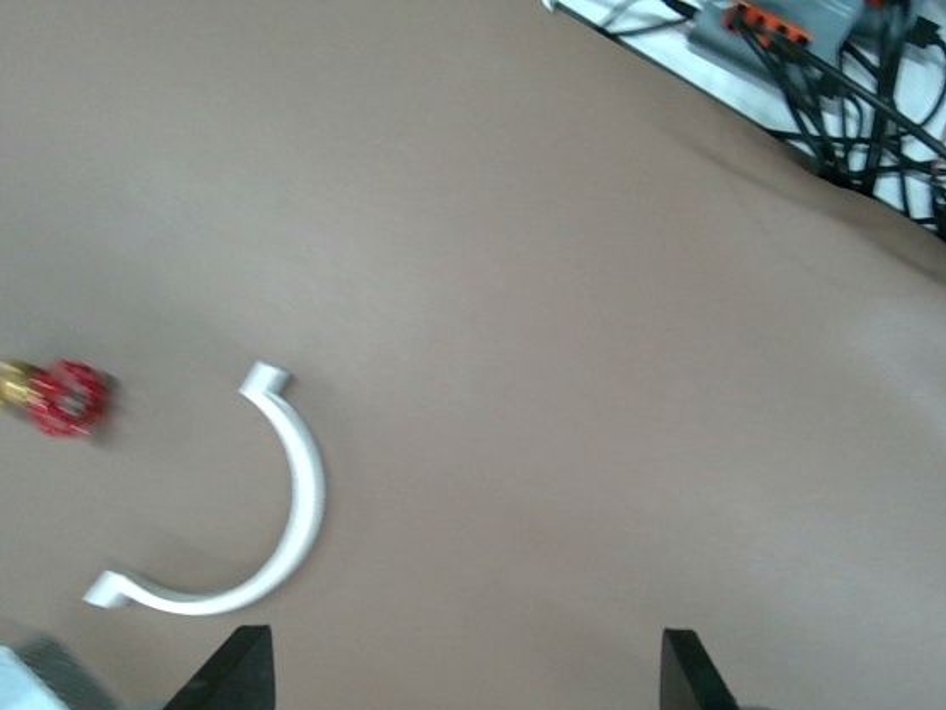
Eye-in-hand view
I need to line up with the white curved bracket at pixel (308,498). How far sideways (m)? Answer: Probably 0.124 m to the left.
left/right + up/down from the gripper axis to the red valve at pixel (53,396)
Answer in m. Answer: Move the gripper 0.277 m to the left and 0.052 m up.
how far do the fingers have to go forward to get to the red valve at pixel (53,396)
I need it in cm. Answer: Roughly 25.2 cm ahead of the tips.
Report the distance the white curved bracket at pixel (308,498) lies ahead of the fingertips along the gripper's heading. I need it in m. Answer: About 0.276 m, forward only.
